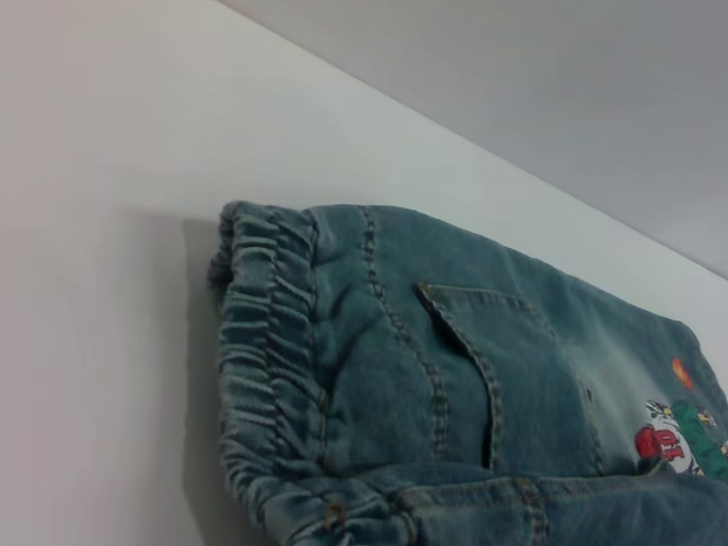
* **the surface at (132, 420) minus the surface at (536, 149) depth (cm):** -30.6
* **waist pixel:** (274, 368)
